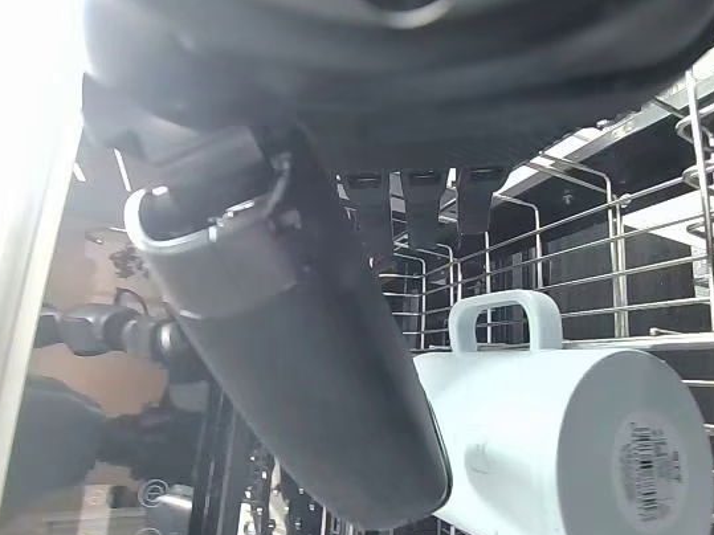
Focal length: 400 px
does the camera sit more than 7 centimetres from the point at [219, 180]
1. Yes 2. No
2.
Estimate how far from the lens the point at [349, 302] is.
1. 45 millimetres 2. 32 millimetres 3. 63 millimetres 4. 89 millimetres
3.
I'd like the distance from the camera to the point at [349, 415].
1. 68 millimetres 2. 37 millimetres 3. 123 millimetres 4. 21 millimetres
1.
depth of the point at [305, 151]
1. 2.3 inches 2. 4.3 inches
1.
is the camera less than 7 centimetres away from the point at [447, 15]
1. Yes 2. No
1.
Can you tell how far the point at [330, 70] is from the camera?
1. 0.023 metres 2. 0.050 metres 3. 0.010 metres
2.
